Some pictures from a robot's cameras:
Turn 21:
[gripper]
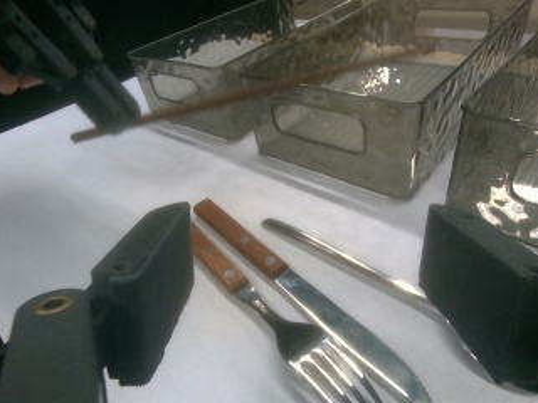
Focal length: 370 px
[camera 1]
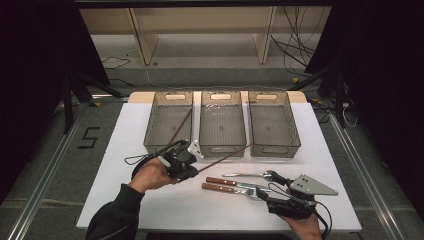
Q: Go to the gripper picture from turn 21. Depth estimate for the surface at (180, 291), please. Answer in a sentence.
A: Looking through the camera, the surface at (180, 291) is about 9cm away.
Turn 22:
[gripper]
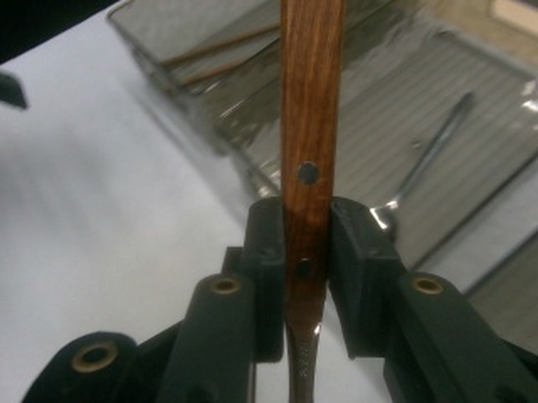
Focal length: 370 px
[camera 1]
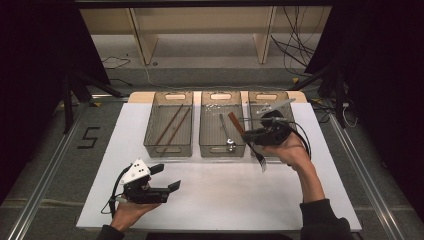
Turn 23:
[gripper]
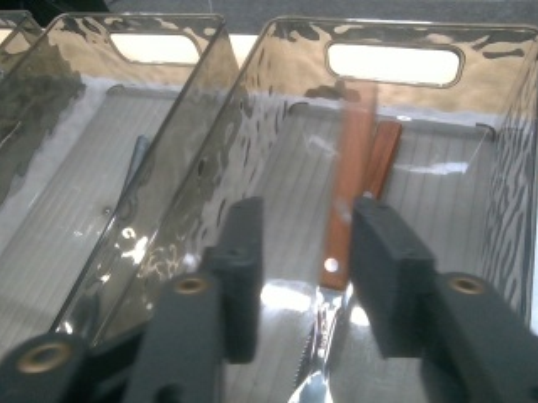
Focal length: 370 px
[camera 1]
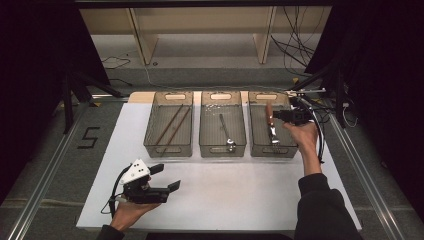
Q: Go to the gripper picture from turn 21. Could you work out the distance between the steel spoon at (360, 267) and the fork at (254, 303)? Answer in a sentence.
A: Taking depth into account, the steel spoon at (360, 267) and the fork at (254, 303) are 7cm apart.
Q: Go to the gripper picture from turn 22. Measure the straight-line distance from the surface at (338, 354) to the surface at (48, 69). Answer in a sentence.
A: The direct distance between the surface at (338, 354) and the surface at (48, 69) works out to 44cm.
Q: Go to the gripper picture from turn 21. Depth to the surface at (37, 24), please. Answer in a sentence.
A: Judging by eye, the surface at (37, 24) is 22cm from the camera.
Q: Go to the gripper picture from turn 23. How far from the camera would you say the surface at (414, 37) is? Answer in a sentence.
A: The z-distance from the camera to the surface at (414, 37) is 22cm.
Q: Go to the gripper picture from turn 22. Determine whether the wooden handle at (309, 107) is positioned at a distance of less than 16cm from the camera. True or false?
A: true
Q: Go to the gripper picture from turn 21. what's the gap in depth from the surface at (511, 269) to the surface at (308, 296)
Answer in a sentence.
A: From the camera, the surface at (308, 296) is more distant than the surface at (511, 269) by 14cm.
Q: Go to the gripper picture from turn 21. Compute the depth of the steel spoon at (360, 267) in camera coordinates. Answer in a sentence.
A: Along the camera's viewing axis, the steel spoon at (360, 267) is 22cm out.
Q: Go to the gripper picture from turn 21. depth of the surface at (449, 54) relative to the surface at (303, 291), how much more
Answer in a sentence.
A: Along the optical axis, the surface at (449, 54) lies beyond the surface at (303, 291) by 22cm.
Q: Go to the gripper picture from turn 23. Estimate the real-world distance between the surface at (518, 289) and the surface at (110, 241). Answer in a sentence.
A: The straight-line distance between the surface at (518, 289) and the surface at (110, 241) is 18cm.
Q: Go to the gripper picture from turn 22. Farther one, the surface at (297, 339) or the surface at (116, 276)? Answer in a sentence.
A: Comparing how far the surface at (297, 339) and the surface at (116, 276) are from the camera, the farther is the surface at (116, 276).
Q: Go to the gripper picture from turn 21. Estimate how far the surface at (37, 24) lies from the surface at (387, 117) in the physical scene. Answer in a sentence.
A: Measured in 3D, the distance from the surface at (387, 117) to the surface at (37, 24) is 22cm.
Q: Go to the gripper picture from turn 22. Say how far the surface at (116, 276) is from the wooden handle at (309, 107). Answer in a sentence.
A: A string stretched from the surface at (116, 276) to the wooden handle at (309, 107) would measure 26cm.
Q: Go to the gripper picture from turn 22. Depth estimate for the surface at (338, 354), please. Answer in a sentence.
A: The range from the camera to the surface at (338, 354) is 23cm.
